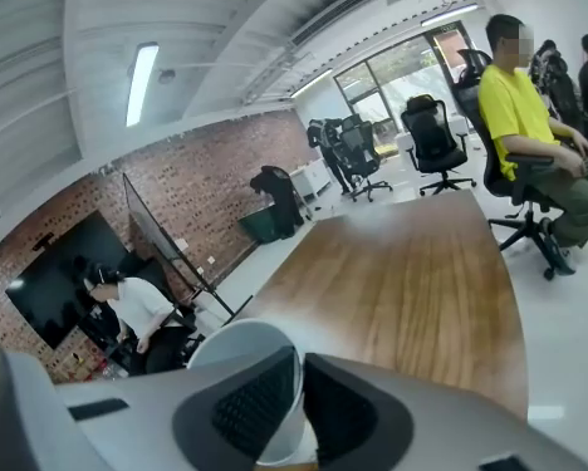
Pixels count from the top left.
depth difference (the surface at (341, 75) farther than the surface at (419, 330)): 3.84 m
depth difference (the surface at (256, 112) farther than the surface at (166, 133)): 1.40 m
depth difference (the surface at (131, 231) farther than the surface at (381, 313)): 1.84 m
